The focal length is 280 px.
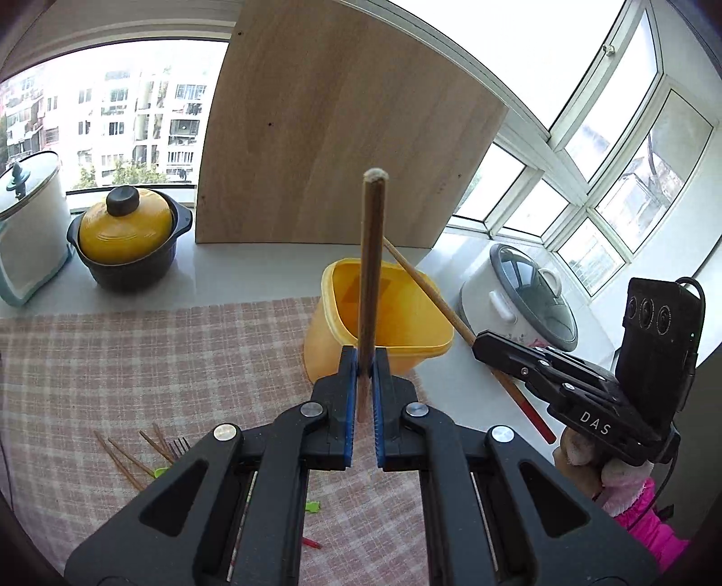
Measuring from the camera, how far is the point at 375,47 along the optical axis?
0.952 feet

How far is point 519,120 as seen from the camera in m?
0.526

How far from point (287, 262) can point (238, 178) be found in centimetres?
16.5

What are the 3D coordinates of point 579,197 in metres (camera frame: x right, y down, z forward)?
(1.118, -0.451, 1.047)

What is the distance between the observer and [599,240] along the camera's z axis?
3.835 ft

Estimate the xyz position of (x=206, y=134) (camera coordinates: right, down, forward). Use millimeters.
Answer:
(-209, -203, 292)

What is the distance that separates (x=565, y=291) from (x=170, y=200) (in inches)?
58.36

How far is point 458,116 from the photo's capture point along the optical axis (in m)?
0.436

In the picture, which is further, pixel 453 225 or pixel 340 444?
pixel 453 225

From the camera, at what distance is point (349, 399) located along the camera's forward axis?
8.4cm

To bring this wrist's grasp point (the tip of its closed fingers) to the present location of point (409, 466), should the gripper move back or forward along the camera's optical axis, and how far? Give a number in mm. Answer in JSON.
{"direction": "back", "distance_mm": 66}

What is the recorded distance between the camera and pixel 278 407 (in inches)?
11.56

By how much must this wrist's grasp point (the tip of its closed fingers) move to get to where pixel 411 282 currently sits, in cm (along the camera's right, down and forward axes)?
(6.3, -3.8, 21.7)

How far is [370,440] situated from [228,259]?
1.113ft

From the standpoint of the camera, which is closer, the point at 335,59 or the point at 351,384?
the point at 351,384

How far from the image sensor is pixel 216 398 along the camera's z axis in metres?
0.267

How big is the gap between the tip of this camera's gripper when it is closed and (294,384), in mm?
228

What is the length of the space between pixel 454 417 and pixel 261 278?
0.374m

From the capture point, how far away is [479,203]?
2.930 ft

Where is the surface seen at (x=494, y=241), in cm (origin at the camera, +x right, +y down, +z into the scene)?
(51.3, -16.9, 98.1)

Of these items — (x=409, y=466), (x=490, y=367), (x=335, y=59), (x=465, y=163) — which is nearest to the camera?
(x=409, y=466)

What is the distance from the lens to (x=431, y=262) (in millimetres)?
660

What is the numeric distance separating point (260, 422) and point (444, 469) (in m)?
0.281

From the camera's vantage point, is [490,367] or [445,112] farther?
[445,112]

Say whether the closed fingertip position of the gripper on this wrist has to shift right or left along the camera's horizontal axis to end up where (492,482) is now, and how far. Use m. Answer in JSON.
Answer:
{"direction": "right", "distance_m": 0.035}

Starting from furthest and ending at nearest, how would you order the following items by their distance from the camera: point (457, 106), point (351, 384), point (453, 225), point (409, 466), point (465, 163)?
point (453, 225) → point (465, 163) → point (457, 106) → point (351, 384) → point (409, 466)

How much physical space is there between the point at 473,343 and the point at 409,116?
1.300ft
